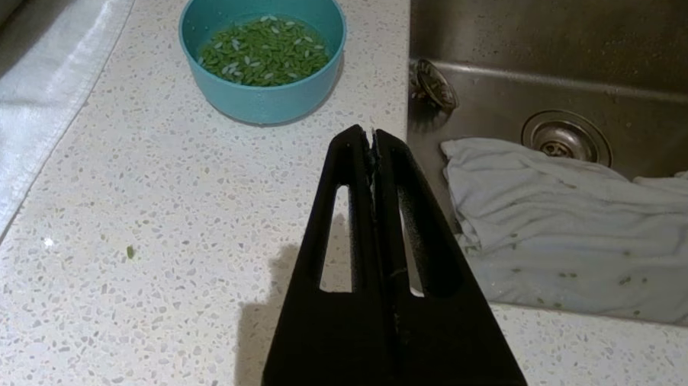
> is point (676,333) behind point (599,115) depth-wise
no
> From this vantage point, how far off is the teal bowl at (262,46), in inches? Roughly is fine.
13 in
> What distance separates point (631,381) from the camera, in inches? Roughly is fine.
11 in
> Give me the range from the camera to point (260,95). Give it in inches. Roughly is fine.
12 in
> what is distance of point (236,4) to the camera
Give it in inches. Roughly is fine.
13 in
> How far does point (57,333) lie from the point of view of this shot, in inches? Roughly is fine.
10 in
